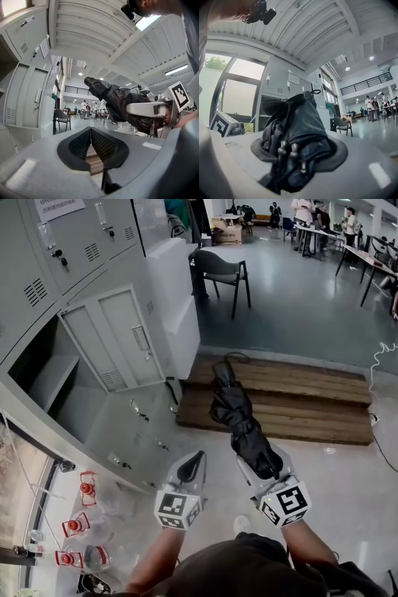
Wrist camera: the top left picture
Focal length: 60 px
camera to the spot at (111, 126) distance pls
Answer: approx. 3100 millimetres
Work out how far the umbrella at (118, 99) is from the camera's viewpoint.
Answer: approx. 153 millimetres
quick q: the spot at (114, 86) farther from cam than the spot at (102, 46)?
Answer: no
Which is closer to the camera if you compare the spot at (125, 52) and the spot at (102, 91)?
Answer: the spot at (102, 91)
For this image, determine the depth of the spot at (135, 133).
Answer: approx. 2049 millimetres
